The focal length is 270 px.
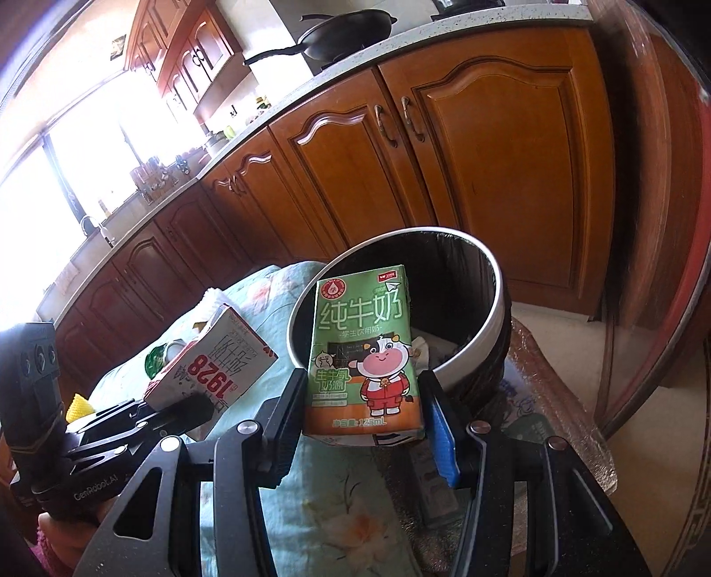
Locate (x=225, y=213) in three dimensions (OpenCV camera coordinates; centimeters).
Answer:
(-82.6, -55.5, 147.0)

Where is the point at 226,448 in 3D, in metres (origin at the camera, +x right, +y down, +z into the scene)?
(-0.037, 0.039, 0.061)

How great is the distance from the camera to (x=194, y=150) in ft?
5.165

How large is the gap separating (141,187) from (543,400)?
2317 millimetres

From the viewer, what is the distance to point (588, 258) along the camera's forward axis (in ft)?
1.576

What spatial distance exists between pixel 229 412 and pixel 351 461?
134 mm

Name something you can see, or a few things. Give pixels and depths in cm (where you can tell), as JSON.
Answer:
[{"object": "green milk carton", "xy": [362, 356], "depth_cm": 10.2}, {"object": "red carton", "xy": [218, 362]}]

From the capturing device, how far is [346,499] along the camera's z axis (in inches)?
6.75

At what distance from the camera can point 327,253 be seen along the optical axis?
3.754 ft

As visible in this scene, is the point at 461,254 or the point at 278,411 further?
the point at 461,254

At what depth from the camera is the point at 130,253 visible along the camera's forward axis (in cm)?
116.6

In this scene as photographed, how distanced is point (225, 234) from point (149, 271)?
0.561m

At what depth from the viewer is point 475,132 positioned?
45.5 cm

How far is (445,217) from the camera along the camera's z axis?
2.216 ft

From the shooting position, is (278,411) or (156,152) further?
(156,152)

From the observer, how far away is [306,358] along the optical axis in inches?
9.50

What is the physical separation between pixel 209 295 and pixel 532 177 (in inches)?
25.10

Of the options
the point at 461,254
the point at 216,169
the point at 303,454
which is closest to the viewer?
the point at 303,454
